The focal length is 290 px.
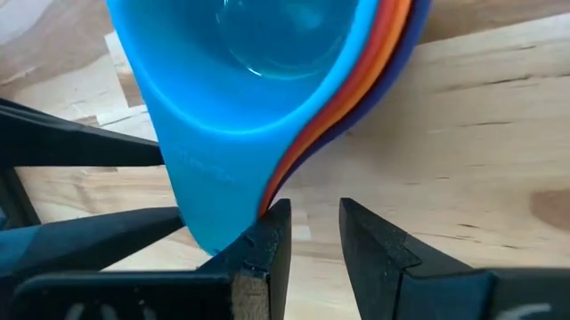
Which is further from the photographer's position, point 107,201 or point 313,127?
point 107,201

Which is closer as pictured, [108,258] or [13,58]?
[108,258]

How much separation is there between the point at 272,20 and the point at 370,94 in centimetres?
6.6

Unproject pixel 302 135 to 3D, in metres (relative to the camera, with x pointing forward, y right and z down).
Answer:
(0.066, 0.003, -0.006)

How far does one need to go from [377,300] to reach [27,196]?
0.39 meters

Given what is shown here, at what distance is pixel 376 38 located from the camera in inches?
2.14

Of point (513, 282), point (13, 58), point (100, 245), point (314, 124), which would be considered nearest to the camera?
point (513, 282)

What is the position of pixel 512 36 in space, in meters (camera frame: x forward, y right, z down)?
(0.091, 0.071, -0.040)

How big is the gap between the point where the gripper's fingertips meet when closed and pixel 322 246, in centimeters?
5.3

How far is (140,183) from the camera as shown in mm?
210

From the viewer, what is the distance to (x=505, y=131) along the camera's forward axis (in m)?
0.10

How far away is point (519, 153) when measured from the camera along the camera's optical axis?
0.10 meters

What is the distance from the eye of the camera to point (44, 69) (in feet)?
0.70

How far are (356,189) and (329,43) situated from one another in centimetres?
6.5

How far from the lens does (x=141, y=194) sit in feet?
0.70

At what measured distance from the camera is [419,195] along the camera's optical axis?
12.2 centimetres

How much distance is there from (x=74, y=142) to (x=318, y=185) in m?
0.10

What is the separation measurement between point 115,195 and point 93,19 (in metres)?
0.13

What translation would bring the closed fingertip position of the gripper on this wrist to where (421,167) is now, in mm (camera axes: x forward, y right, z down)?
(8, 43, -16)

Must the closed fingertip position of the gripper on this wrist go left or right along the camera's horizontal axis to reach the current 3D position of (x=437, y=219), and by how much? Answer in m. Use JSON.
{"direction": "right", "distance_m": 0.052}

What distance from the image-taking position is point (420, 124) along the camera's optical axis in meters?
0.11

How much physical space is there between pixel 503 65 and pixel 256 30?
0.09 m

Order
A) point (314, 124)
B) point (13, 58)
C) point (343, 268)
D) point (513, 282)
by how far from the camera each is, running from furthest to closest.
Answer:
point (13, 58), point (343, 268), point (314, 124), point (513, 282)

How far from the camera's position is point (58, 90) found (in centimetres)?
21.6

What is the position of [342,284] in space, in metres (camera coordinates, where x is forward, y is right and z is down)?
(0.157, 0.029, 0.067)

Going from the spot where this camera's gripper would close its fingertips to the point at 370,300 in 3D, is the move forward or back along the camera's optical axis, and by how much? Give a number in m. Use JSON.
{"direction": "back", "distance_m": 0.033}

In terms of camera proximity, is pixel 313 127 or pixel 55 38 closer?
pixel 313 127
